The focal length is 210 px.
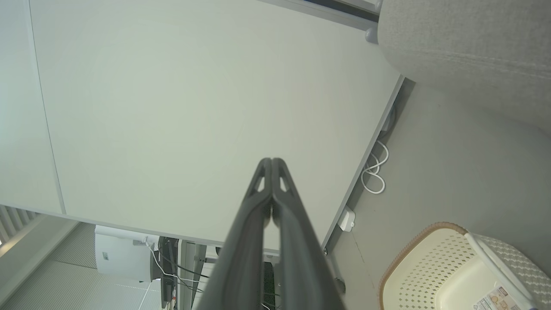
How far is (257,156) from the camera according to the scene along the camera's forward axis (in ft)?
2.62

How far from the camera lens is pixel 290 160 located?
80.6 cm

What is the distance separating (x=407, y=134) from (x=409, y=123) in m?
0.04

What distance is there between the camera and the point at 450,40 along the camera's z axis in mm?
207

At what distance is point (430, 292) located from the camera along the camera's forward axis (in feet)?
1.59

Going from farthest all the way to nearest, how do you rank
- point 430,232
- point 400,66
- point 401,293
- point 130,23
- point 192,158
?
point 192,158, point 130,23, point 401,293, point 430,232, point 400,66

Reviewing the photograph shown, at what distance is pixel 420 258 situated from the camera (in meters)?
0.44

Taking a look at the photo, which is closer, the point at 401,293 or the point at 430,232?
the point at 430,232

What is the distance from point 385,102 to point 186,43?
0.67 m

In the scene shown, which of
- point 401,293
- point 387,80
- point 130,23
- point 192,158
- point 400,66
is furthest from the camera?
point 192,158

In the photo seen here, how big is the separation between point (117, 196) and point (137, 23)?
0.67m

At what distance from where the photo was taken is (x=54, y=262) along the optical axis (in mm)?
2148

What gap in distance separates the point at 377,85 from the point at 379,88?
0.01 metres

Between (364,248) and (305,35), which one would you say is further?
(364,248)

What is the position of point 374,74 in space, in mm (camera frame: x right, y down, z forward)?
(328, -259, 679)

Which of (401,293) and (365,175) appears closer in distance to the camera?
(401,293)

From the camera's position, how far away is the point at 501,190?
1.348 ft

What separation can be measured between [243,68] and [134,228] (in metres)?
0.86

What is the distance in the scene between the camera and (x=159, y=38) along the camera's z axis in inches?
23.98

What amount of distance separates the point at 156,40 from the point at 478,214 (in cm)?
94.3

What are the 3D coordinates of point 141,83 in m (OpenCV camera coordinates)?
(-0.422, -0.223, 0.665)

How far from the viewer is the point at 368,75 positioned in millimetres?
680

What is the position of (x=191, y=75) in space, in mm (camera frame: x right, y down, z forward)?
(-257, -245, 661)
